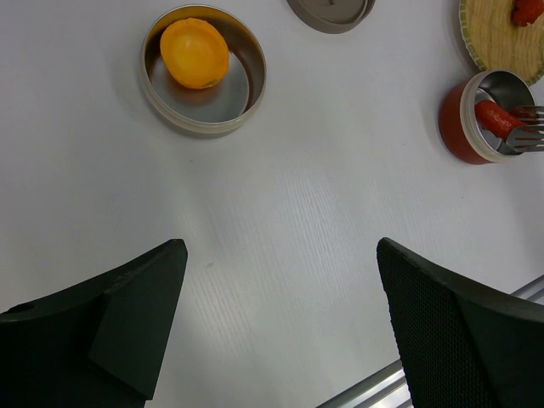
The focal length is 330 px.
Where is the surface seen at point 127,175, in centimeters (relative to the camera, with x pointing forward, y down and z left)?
(31.7, -2.8, 14.3)

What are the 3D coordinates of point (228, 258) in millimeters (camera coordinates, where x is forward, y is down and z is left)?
(343, 56, 50)

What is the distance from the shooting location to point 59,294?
0.09 m

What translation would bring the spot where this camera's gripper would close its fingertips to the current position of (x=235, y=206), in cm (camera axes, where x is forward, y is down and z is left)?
(19.8, -1.7, 4.4)

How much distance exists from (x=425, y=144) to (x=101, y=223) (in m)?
0.39

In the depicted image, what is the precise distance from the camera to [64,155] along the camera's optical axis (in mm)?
301

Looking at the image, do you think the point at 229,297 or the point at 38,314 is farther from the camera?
the point at 229,297

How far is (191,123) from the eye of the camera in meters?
0.30

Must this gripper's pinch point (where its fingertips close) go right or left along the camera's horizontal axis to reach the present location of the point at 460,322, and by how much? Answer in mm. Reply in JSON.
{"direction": "right", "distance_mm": 44}

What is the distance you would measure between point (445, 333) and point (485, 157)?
39.5 centimetres

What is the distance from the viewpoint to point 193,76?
30.8cm

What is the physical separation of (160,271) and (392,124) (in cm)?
37.0

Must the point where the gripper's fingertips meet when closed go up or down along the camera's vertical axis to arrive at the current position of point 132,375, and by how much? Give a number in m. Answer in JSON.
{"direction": "down", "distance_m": 0.032}

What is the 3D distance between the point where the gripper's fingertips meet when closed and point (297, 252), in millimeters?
221

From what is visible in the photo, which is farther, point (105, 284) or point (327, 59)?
point (327, 59)

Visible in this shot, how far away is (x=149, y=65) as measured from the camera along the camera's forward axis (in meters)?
0.30

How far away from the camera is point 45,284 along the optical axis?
0.29 metres

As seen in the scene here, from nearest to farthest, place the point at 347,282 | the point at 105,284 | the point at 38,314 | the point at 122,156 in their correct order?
1. the point at 38,314
2. the point at 105,284
3. the point at 122,156
4. the point at 347,282

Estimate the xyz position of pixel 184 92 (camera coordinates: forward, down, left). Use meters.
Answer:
(0.333, -0.113, 0.092)

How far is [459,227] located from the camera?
0.44 metres

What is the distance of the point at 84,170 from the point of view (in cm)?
30.5

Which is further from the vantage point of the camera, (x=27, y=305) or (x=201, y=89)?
(x=201, y=89)

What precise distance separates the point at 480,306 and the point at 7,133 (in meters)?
0.36

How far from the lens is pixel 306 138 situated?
0.38 m

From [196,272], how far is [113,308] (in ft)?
0.82

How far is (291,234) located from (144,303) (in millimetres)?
266

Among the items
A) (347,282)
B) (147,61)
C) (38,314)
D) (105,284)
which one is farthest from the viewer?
(347,282)
